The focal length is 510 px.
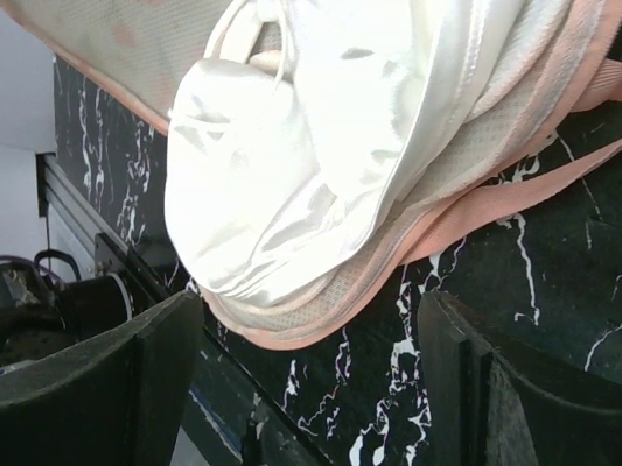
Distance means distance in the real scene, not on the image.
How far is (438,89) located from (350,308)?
11.9 centimetres

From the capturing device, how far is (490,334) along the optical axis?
10.5cm

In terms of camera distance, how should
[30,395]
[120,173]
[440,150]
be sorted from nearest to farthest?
[30,395] < [440,150] < [120,173]

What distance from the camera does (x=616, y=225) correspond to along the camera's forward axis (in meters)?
0.169

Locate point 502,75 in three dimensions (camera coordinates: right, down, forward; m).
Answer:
(0.064, -0.053, 0.168)

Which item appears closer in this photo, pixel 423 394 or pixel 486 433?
pixel 486 433

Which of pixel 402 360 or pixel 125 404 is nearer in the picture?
pixel 125 404

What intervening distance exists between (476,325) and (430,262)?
0.407 feet

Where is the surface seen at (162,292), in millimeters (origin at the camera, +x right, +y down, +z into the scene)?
(-139, 57, 485)

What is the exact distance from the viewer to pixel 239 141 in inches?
10.80

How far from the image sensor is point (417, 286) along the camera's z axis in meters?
0.241

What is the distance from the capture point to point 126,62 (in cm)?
37.4

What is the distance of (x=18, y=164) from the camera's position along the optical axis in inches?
27.75

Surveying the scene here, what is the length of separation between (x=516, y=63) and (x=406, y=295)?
0.122 metres

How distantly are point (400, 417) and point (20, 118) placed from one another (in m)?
0.649

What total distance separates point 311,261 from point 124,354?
0.508 feet

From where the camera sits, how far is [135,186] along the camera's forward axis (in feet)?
1.590

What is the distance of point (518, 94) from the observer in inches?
6.67

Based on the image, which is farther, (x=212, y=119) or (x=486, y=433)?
(x=212, y=119)

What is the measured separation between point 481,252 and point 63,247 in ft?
2.123

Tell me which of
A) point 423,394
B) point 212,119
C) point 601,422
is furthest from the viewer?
point 212,119

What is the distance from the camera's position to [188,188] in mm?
294

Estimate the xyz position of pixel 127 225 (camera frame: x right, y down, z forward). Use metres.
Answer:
(-0.183, -0.007, 0.517)
